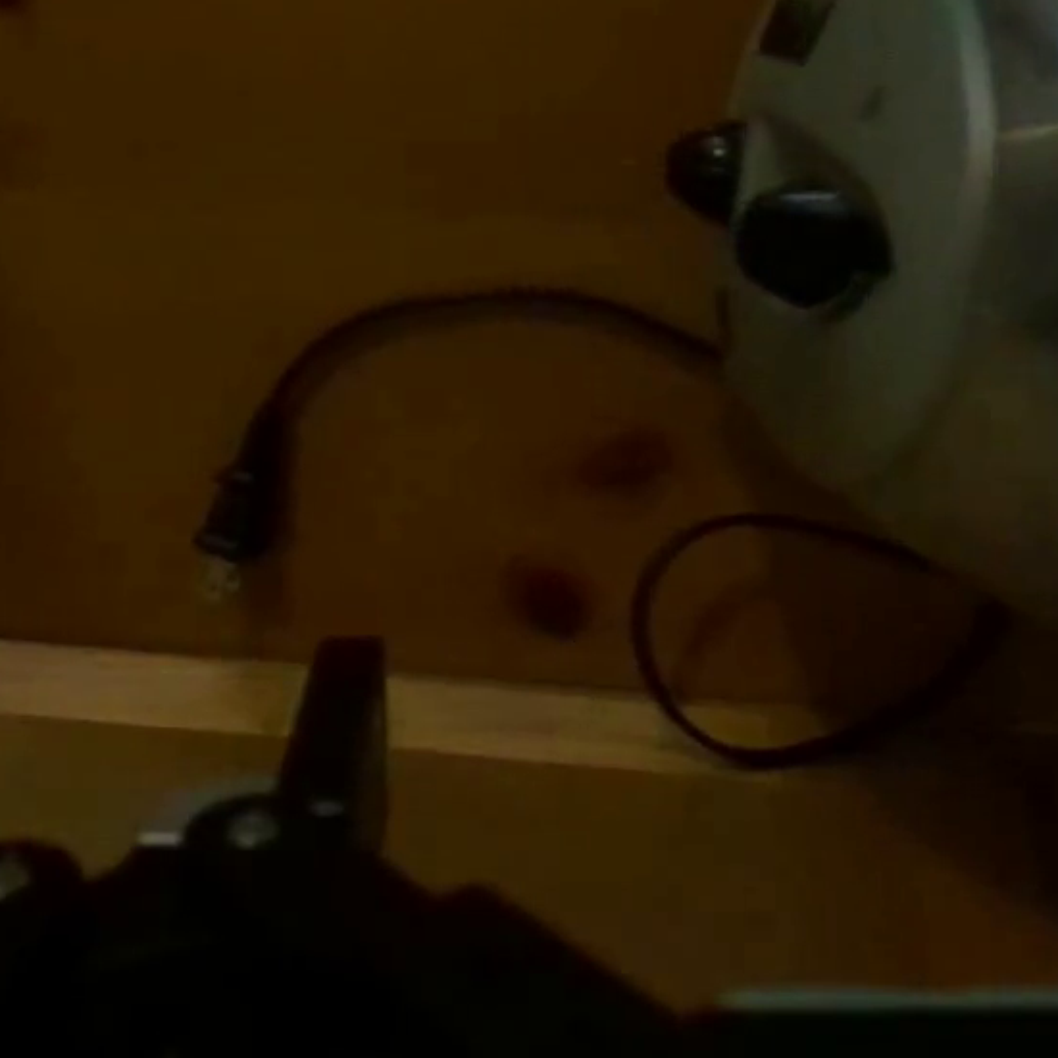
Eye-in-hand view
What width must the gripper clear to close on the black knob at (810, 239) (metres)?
0.025 metres
